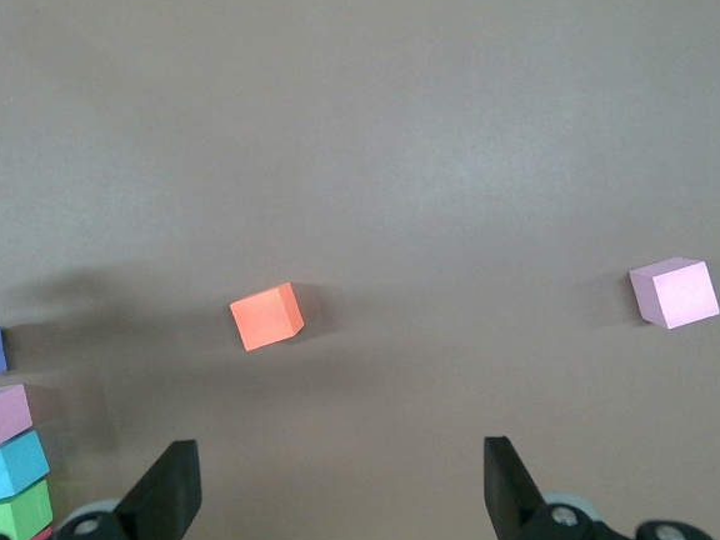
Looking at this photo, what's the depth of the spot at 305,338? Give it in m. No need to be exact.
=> 0.63 m
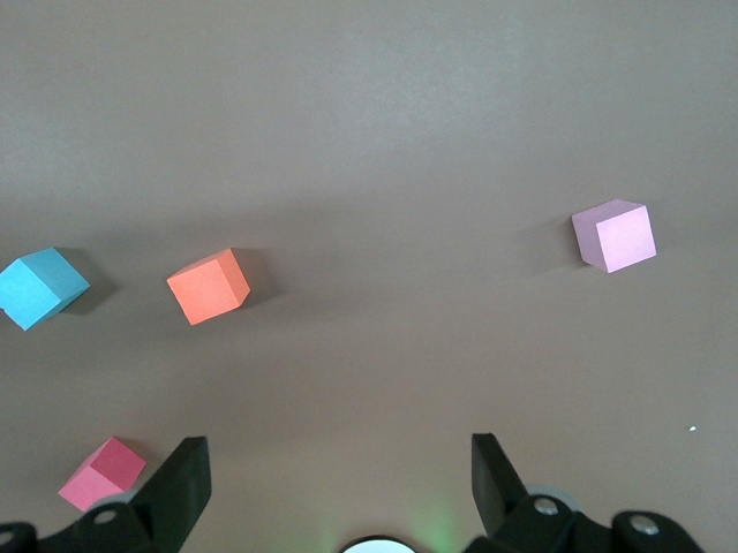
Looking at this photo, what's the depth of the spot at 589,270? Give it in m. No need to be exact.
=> 0.57 m
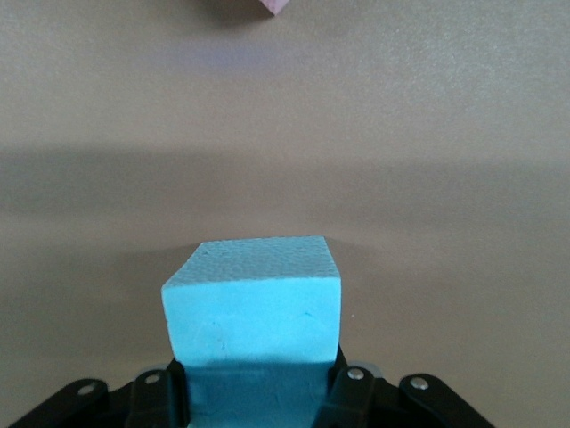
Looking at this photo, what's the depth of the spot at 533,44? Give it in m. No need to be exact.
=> 0.15 m
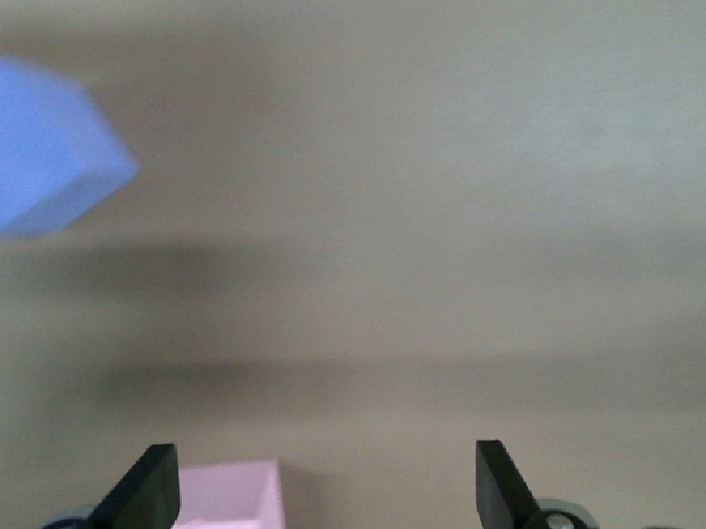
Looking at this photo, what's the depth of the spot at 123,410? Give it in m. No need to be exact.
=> 0.31 m
